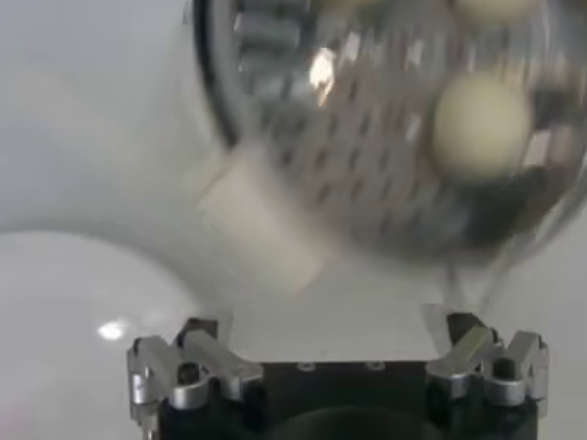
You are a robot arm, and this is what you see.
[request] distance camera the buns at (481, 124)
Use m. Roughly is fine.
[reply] Approximately 0.32 metres.
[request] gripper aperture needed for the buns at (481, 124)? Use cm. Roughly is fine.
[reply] Around 7 centimetres across.
